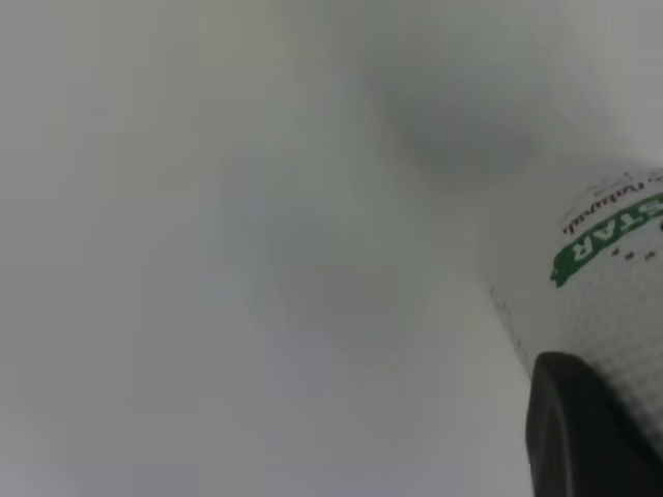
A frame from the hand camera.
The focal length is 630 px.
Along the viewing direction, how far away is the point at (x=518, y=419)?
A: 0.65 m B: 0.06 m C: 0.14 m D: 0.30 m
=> D: 0.30 m
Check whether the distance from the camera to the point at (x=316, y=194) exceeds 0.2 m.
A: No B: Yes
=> B: Yes
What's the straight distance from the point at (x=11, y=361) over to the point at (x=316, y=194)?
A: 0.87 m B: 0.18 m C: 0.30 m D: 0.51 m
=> B: 0.18 m
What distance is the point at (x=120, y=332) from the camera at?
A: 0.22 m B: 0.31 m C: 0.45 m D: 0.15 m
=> B: 0.31 m
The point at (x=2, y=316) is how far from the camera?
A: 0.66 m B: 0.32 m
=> B: 0.32 m
